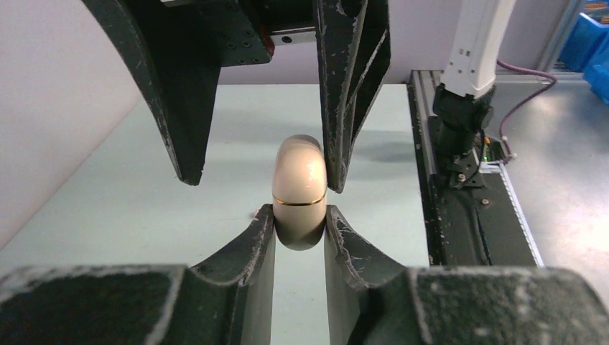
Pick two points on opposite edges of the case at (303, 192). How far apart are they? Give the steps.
Actual span: about 2.2 cm
Edges: (272, 192), (326, 192)
Span in the image = 326 - 272 = 54 px
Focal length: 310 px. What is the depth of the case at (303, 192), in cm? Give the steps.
Distance = focal length * actual span / span in the image = 310 * 2.2 / 54 = 12.6 cm
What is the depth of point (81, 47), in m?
0.670
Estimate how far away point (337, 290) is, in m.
0.034
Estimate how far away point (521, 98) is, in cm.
68.9
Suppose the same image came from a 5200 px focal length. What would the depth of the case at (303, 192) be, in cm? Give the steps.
Distance = focal length * actual span / span in the image = 5200 * 2.2 / 54 = 211.9 cm
